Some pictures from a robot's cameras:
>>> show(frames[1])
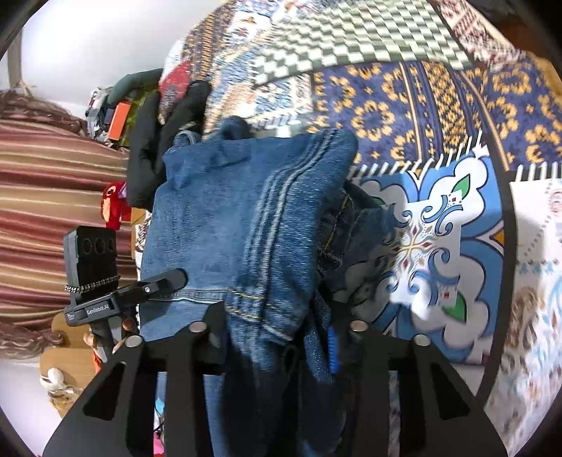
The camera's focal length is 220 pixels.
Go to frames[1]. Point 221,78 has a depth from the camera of 27 cm.
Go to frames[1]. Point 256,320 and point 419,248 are 12 cm apart.
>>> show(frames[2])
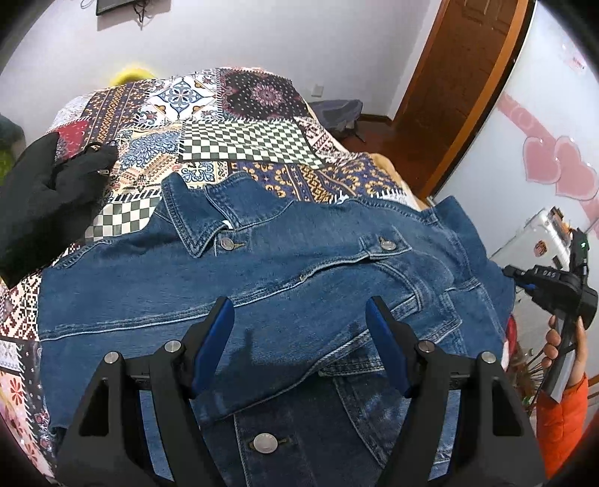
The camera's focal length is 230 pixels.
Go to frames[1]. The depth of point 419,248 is 12 cm.
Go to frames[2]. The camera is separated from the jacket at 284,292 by 21 cm.
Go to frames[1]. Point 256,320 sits 8 cm from the camera.
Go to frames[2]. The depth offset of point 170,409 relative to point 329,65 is -122 cm.
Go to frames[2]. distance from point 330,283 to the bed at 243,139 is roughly 33 cm
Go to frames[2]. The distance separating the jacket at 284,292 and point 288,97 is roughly 59 cm.
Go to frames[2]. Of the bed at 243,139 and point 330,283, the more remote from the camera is the bed at 243,139.
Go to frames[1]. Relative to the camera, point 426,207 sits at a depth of 12 cm.
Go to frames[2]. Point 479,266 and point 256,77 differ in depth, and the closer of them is point 479,266.
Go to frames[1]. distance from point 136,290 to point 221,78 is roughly 31 cm
